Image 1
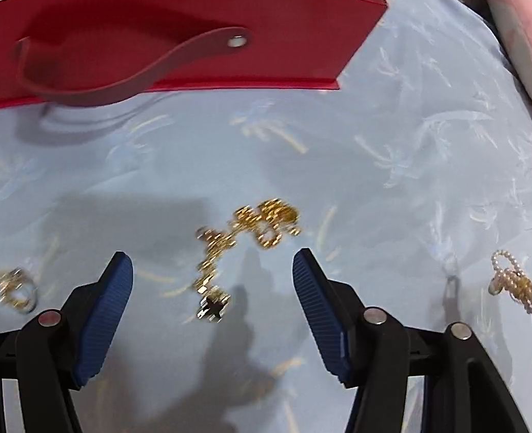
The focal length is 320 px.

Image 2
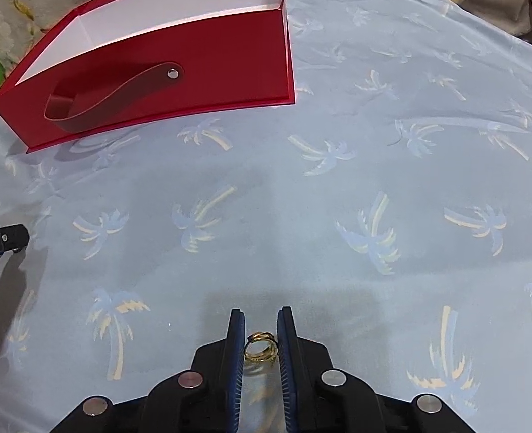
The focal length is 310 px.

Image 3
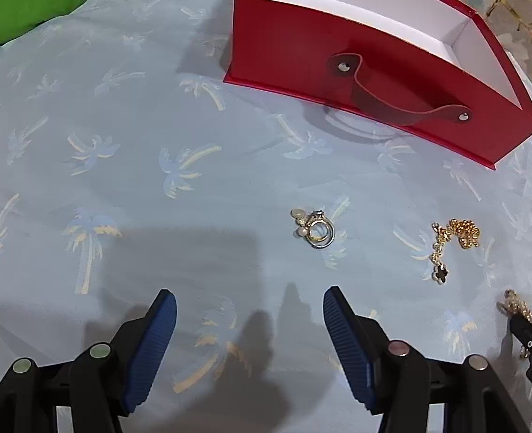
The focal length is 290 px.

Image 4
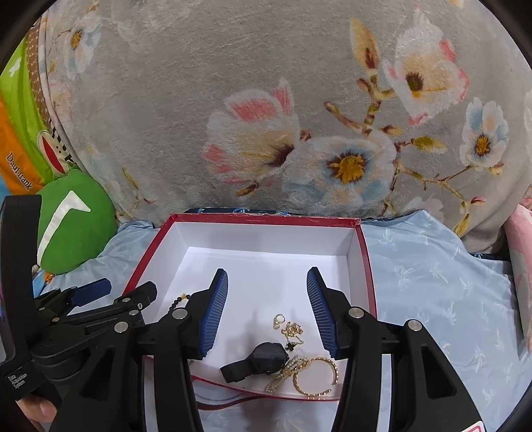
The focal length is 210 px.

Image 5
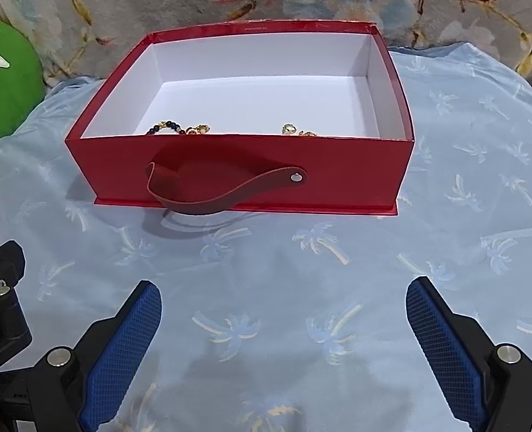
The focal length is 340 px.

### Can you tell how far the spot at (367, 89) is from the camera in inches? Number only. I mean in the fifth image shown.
17.5

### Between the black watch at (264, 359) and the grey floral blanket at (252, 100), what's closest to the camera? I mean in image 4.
black watch

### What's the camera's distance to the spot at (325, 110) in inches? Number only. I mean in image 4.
10.6

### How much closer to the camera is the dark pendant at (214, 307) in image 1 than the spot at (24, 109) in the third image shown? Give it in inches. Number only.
1.6

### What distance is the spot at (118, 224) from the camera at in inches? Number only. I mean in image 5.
13.3

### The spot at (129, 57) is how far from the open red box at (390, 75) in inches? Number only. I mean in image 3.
10.2

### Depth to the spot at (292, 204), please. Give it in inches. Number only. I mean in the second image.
7.7

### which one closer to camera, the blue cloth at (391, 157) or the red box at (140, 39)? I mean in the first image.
red box

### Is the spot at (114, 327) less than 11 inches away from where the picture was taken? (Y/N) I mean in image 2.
Y

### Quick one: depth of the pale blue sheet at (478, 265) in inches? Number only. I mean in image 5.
10.6

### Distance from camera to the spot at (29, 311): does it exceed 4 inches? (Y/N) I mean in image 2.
Y

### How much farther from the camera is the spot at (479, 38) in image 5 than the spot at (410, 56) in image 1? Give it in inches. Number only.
5.9

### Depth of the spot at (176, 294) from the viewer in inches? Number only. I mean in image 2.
6.5

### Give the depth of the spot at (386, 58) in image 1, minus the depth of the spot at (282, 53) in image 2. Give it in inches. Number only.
2.5

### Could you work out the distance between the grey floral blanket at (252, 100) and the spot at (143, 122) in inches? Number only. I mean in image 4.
8.6

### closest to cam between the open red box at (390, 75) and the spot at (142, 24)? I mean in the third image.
open red box at (390, 75)

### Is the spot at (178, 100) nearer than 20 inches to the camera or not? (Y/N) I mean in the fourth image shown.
Y

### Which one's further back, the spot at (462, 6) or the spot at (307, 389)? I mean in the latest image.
spot at (462, 6)

